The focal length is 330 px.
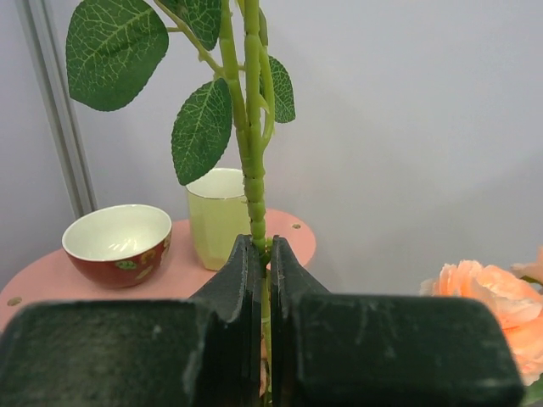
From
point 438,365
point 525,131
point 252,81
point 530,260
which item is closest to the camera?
point 438,365

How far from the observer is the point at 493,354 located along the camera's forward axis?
3.1cm

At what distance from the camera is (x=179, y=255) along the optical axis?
17.34 inches

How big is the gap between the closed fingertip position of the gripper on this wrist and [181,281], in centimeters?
28.4

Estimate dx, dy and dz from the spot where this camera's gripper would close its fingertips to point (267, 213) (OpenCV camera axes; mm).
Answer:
(-4, -5, 397)

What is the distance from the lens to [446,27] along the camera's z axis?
0.440 metres

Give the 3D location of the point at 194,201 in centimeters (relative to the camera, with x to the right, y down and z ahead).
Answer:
(-8.4, -0.4, 36.2)

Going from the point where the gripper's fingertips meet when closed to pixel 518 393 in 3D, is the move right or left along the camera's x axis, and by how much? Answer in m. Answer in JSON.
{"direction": "right", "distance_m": 0.025}

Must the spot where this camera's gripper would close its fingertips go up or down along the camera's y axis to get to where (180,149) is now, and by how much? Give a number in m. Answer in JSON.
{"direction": "up", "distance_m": 0.037}

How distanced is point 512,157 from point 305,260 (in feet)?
1.187

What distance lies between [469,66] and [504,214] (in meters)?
0.251

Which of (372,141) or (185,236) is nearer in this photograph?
(185,236)

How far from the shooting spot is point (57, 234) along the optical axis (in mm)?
556

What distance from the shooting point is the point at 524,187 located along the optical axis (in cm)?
52.4

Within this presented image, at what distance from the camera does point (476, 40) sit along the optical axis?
0.443m

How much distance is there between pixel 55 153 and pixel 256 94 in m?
0.561

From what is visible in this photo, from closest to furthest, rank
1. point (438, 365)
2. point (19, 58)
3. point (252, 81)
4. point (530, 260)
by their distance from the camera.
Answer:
1. point (438, 365)
2. point (252, 81)
3. point (19, 58)
4. point (530, 260)

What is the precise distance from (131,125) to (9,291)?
0.291 meters

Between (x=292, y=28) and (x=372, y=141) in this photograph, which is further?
(x=372, y=141)

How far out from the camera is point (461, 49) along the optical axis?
44.9cm

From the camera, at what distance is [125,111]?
0.529 m

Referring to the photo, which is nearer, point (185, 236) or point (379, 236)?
point (185, 236)

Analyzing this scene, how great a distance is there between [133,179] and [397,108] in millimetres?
451

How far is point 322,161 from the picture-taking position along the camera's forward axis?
0.537 meters

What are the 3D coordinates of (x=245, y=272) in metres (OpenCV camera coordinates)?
(-0.008, 0.020, 0.101)

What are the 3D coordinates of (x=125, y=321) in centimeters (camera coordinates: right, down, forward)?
(-1.4, 1.1, 3.3)

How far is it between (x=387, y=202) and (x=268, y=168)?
0.207 meters
